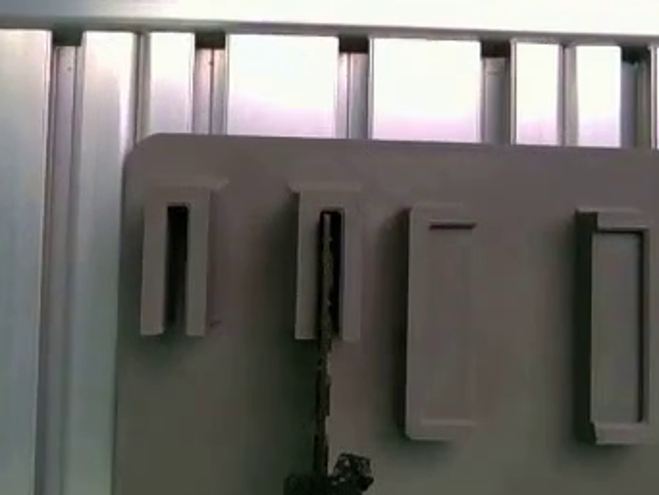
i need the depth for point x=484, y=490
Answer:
About 0.210 meters
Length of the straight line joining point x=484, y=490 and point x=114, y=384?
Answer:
About 0.102 meters
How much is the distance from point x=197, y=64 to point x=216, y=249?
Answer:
About 0.053 meters
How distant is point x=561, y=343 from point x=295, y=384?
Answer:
About 0.071 meters
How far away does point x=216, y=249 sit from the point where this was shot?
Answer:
About 0.194 meters
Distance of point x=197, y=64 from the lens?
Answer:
About 0.207 meters
